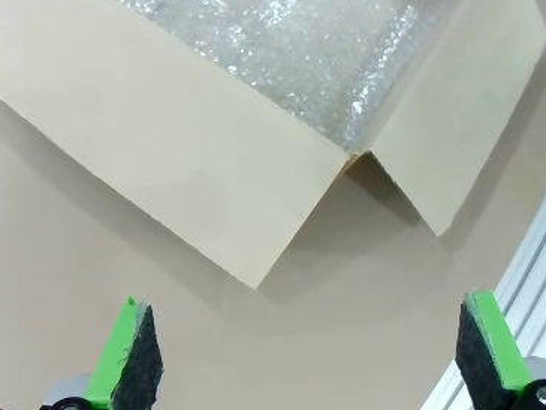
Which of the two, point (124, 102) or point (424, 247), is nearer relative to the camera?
point (124, 102)

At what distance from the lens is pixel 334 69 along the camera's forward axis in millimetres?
477

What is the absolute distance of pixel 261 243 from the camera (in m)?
0.402

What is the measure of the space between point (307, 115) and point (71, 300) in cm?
25.9

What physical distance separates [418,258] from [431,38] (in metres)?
0.189

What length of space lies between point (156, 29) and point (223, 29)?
0.375 feet

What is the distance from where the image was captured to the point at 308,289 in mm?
454

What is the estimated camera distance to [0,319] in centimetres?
42.7

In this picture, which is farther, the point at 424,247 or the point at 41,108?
the point at 424,247

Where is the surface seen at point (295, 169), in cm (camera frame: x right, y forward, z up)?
(1.6, 37.9, 2.5)

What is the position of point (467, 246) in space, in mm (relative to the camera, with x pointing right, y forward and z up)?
(176, 471, -39)

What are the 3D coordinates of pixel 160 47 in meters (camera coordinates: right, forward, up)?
(-0.082, 0.375, 0.113)

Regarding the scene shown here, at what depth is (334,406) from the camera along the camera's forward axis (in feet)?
1.446

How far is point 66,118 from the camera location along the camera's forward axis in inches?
16.19

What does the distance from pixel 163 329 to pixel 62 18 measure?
265mm

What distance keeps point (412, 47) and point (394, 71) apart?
31 mm

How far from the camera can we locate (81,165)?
45.4cm

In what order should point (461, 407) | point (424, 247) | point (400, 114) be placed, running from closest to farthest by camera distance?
point (400, 114), point (424, 247), point (461, 407)

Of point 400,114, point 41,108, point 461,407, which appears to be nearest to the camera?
point 400,114

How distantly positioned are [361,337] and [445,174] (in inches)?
6.09

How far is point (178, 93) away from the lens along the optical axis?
382 millimetres

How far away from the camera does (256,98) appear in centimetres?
37.1

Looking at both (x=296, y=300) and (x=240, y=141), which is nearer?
(x=240, y=141)
